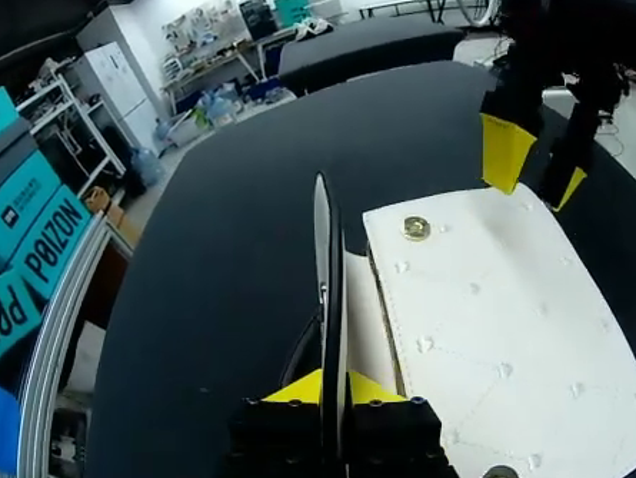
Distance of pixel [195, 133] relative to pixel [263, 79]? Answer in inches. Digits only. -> 46.7
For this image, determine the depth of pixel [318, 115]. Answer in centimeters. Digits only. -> 55.5
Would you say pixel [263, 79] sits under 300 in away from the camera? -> Yep.
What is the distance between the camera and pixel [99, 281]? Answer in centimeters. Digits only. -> 85.1
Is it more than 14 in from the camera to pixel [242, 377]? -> Nope.
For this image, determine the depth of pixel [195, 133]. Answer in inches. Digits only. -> 141.0
